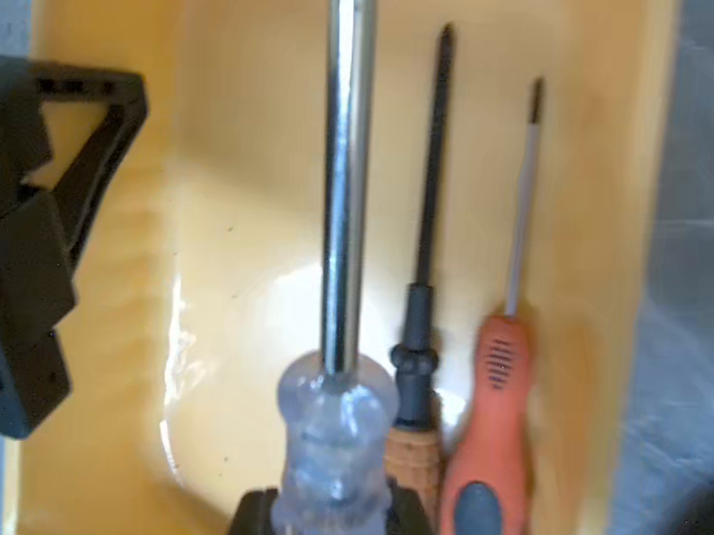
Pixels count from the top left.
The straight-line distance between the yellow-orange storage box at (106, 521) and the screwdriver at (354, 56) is 7 in.
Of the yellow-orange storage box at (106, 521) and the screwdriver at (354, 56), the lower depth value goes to the screwdriver.
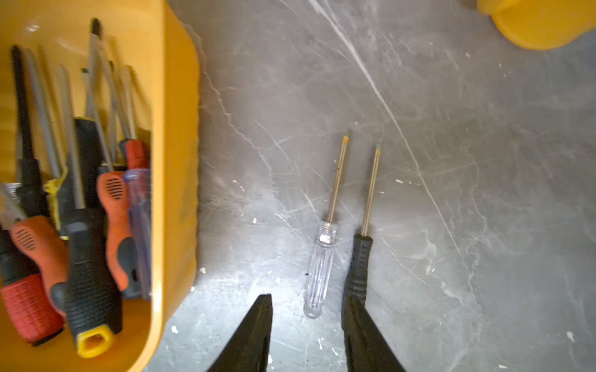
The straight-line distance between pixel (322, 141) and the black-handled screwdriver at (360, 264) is 4 in.
